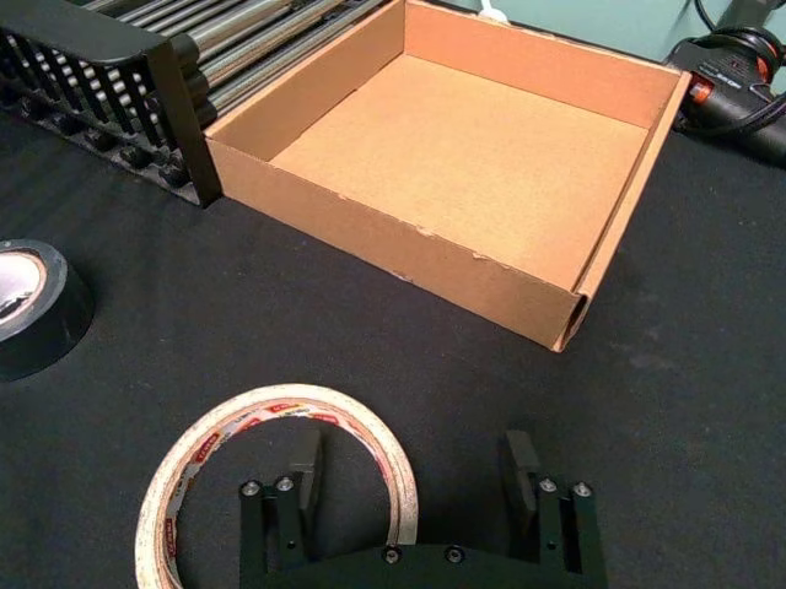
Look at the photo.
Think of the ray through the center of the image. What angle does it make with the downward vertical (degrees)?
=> 38
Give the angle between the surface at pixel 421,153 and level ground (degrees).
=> 0
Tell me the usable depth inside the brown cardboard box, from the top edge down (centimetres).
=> 3.8
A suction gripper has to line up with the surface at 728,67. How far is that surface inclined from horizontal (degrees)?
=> 28
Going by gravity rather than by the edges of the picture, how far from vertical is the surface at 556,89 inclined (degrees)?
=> 5
